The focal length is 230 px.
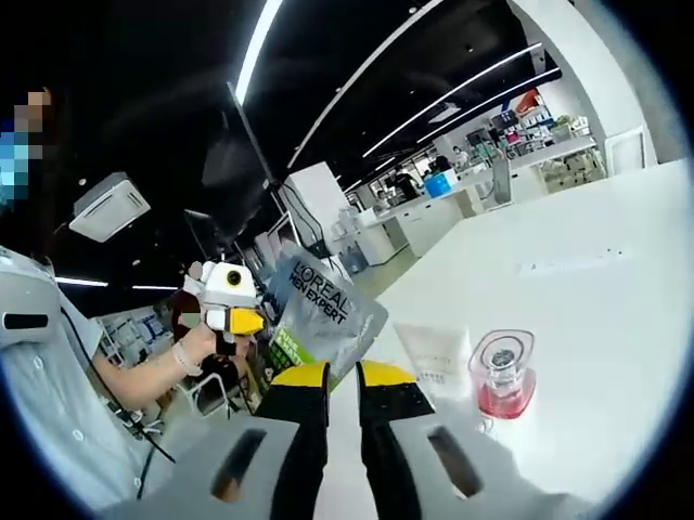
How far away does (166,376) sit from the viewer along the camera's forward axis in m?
0.25

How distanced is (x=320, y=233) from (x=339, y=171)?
1992 millimetres

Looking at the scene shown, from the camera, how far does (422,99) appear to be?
3445mm

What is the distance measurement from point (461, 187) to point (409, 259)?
1413 mm

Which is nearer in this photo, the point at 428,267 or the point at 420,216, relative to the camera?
the point at 428,267

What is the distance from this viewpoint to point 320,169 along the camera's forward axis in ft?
15.42

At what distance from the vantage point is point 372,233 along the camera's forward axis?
148.09 inches

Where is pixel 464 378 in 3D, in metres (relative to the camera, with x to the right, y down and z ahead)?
(0.079, 0.078, 0.120)

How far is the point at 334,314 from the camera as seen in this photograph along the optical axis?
0.497 ft

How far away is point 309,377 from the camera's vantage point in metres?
0.09

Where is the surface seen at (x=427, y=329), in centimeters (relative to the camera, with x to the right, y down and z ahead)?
(5.4, 4.5, 13.6)

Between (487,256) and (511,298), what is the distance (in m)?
0.24

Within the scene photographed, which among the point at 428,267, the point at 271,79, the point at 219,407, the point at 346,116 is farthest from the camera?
the point at 346,116

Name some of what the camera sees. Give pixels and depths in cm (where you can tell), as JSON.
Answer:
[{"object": "small clear bottle", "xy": [502, 375]}, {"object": "pale tube", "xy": [439, 358], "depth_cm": 13.2}, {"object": "grey foil sachet", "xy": [318, 311], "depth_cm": 15.9}, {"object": "counter", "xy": [607, 271]}]

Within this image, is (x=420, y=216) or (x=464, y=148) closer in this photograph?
(x=420, y=216)

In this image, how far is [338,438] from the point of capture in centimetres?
26.7

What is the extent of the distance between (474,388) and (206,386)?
1689 millimetres

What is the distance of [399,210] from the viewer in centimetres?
319.3
